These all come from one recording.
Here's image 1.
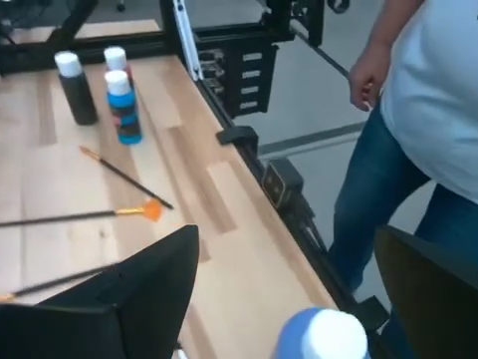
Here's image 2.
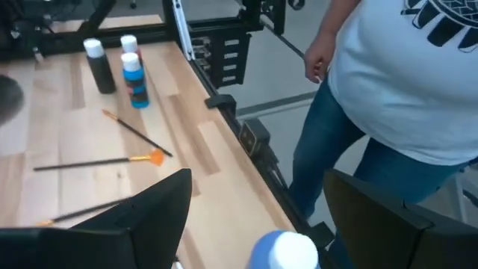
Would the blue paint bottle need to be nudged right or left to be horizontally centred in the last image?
right
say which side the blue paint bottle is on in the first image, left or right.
left
